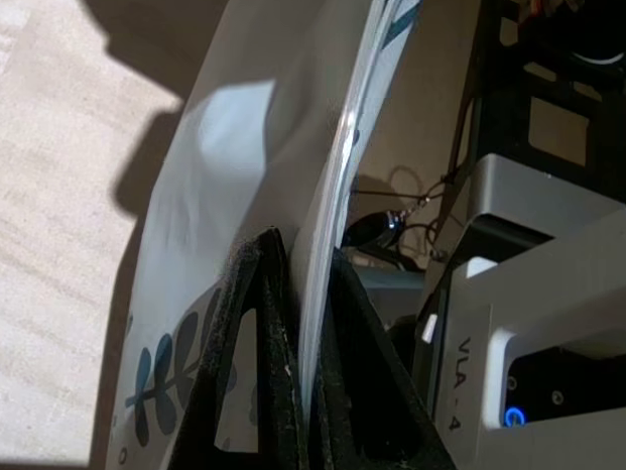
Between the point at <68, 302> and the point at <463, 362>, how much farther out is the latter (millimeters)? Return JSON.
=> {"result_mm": 221}
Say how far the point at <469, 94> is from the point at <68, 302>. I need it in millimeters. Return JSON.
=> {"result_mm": 428}
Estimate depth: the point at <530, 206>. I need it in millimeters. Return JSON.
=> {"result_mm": 497}
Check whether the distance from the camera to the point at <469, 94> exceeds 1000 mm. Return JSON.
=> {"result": false}
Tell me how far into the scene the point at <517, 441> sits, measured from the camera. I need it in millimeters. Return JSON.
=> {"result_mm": 355}
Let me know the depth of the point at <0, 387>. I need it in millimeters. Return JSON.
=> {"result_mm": 190}
